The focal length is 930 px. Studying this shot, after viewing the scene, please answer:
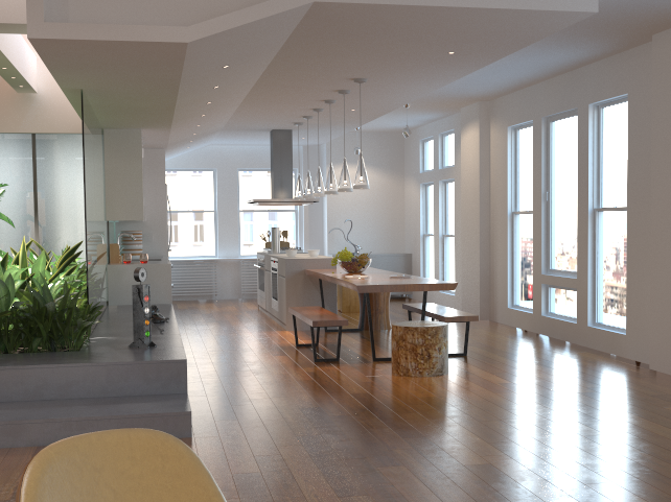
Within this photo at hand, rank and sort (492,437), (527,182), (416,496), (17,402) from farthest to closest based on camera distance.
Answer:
(527,182) → (17,402) → (492,437) → (416,496)

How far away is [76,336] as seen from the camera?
6323mm

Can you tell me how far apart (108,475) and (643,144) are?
6.70 metres

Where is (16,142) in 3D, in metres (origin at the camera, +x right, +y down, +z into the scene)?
(-3.56, -1.21, 10.42)

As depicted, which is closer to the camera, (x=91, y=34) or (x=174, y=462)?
(x=174, y=462)

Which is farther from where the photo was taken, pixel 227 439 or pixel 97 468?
pixel 227 439

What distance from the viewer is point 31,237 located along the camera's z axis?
10.5 metres

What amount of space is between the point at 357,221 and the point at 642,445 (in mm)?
10396

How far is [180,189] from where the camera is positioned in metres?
15.3

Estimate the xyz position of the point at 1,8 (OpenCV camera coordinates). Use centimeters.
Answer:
(-221, -160, 621)

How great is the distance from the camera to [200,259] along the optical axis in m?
15.1

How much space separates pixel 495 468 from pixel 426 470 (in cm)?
35

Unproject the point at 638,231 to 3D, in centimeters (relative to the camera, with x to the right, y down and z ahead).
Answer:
(261, -17, 797)

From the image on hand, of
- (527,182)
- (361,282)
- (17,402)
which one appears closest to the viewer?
(17,402)

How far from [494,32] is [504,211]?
4.77m

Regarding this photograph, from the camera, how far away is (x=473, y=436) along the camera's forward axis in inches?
206

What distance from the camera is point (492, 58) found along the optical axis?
746 cm

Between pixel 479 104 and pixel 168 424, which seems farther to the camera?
pixel 479 104

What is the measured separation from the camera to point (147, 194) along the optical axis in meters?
12.5

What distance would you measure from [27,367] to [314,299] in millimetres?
5231

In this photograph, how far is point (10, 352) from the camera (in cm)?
646

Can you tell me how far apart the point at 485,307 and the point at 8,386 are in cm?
700

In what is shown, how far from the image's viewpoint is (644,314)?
7.87 m
